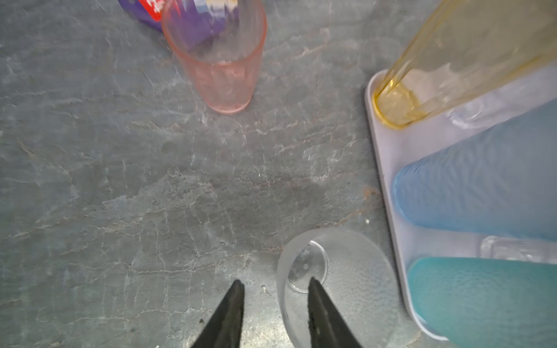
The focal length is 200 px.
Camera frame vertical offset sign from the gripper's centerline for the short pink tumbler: up
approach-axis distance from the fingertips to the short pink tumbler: 0.197 m
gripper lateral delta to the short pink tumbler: 0.064 m left
